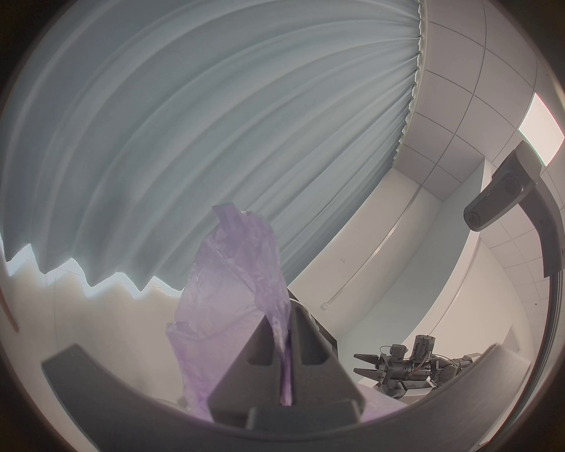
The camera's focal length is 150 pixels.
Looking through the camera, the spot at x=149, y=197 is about 1.2 feet away.
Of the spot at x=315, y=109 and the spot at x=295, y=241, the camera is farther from the spot at x=295, y=241.
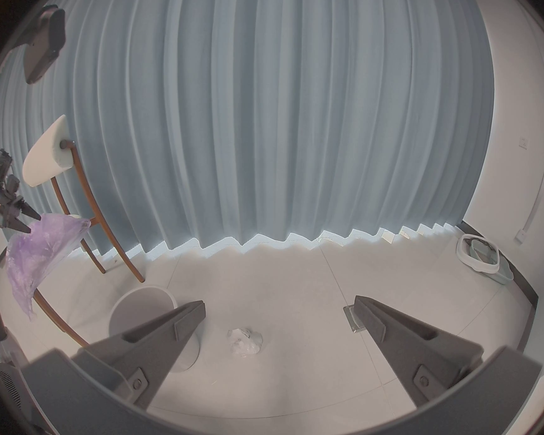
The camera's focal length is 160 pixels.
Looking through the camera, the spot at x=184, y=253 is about 2.8 feet away.
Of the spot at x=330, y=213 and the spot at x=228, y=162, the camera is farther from the spot at x=330, y=213.
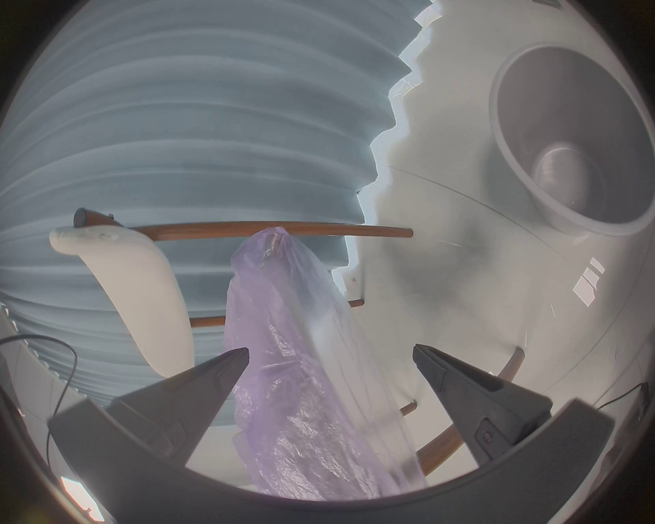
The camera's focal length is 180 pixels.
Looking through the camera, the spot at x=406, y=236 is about 1.6 feet away.
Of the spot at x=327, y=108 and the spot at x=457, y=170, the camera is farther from the spot at x=327, y=108.
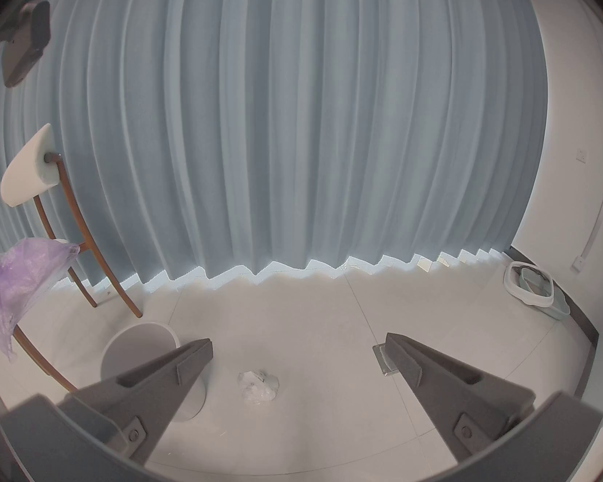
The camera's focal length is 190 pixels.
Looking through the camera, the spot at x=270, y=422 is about 1.2 feet away.
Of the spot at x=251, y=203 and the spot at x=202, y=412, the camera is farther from the spot at x=251, y=203.
